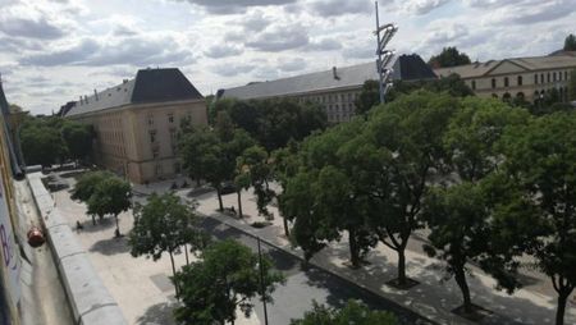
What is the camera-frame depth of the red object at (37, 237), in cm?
652.0
